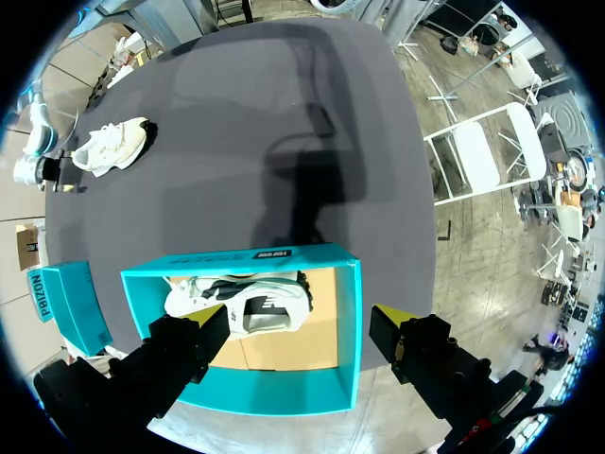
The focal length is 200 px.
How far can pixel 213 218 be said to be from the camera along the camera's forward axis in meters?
0.361

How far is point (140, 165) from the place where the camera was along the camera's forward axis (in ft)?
1.148

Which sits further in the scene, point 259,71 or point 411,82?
point 411,82

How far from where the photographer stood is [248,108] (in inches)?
13.69

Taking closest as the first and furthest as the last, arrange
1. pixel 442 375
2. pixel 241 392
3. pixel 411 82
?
pixel 442 375 → pixel 241 392 → pixel 411 82

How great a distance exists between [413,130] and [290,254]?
0.381 metres

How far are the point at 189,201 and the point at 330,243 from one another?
0.292m

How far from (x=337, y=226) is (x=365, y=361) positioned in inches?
13.07

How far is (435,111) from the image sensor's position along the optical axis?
3.655 feet

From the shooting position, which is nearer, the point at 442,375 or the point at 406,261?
the point at 442,375

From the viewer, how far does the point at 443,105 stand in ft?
3.634

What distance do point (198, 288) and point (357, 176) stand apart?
1.180ft

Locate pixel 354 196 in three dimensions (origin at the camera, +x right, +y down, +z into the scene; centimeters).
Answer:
(10.0, -6.6, 36.4)

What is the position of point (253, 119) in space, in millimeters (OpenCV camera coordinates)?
(-95, -224, 350)

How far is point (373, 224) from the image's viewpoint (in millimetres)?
368

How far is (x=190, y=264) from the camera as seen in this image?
26.7 cm

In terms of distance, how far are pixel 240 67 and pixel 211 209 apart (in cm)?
34.6

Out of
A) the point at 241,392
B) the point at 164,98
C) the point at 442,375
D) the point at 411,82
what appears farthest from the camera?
the point at 411,82

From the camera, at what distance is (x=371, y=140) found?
35.7cm

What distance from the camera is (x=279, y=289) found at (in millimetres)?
291

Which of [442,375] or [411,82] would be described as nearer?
[442,375]

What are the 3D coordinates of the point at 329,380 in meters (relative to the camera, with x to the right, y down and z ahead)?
(0.061, 0.320, 0.338)

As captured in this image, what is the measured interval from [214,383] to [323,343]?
0.888 ft
